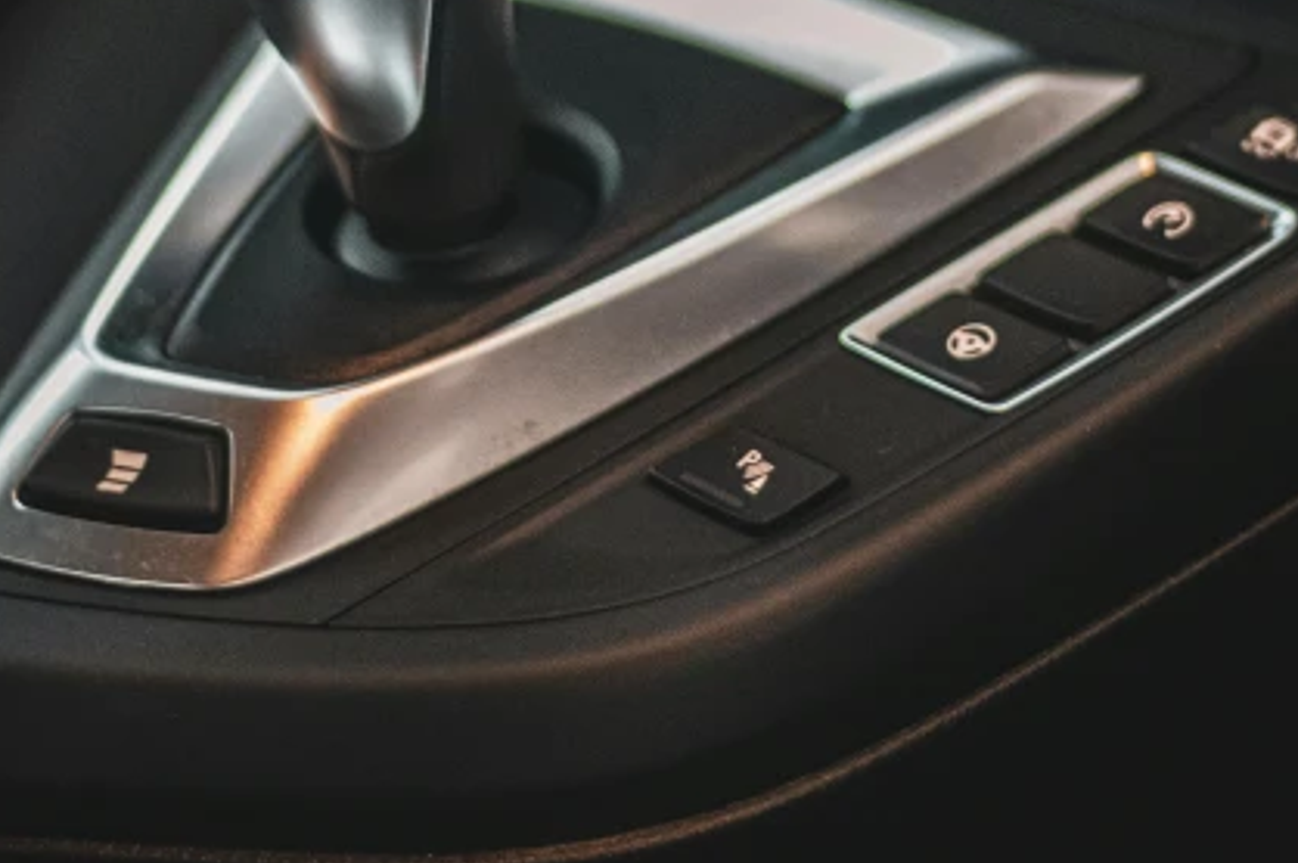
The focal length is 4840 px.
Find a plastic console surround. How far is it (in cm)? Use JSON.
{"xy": [560, 339], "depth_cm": 69.2}
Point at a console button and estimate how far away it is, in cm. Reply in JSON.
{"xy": [135, 473], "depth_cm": 67.3}
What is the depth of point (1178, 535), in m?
0.670
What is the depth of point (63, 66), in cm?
77.2
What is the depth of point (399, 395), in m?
0.683
